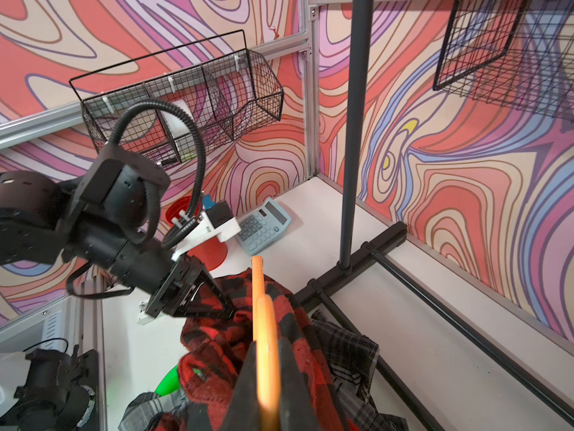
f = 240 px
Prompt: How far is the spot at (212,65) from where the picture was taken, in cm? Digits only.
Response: 52.2

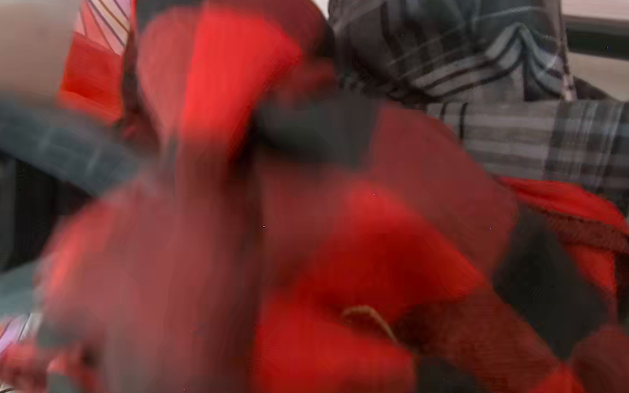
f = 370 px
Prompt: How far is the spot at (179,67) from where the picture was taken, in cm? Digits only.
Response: 7.5

